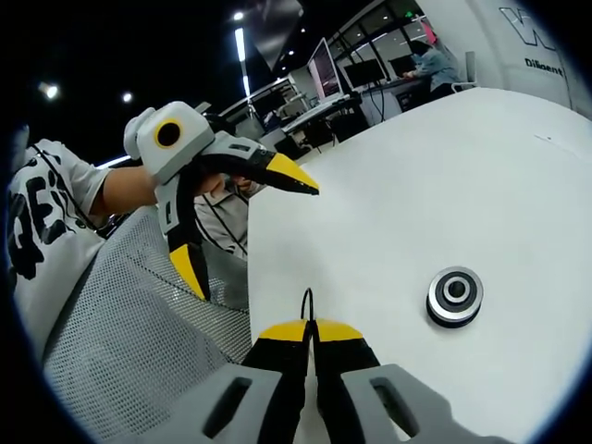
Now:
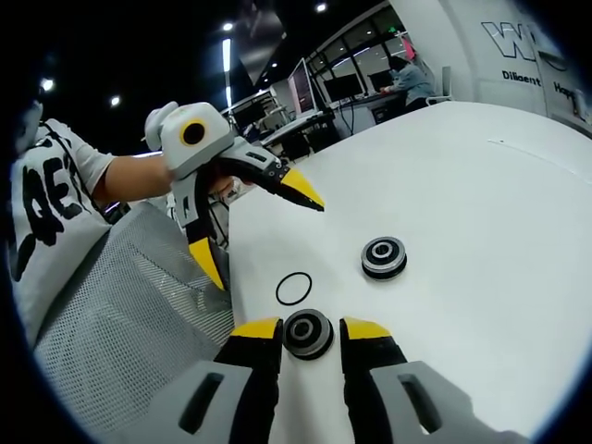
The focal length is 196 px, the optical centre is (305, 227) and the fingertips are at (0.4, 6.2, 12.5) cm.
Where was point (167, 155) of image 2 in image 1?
[146, 161]
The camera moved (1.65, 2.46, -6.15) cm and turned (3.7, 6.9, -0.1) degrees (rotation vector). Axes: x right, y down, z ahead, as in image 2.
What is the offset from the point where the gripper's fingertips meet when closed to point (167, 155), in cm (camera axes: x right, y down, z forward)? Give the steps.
Match in image 1: (146, 161)
Lens distortion: too large to triangulate
Estimated depth ~ 14.2 cm
Right of the camera ~ -12.9 cm
Down from the camera ~ -6.7 cm
Offset = (right, down, depth) - fingertips = (-12.9, -6.7, 14.2) - (0.4, 6.2, 12.5) = (-13.3, -12.9, 1.7) cm
Is that point where the fingertips would close? no
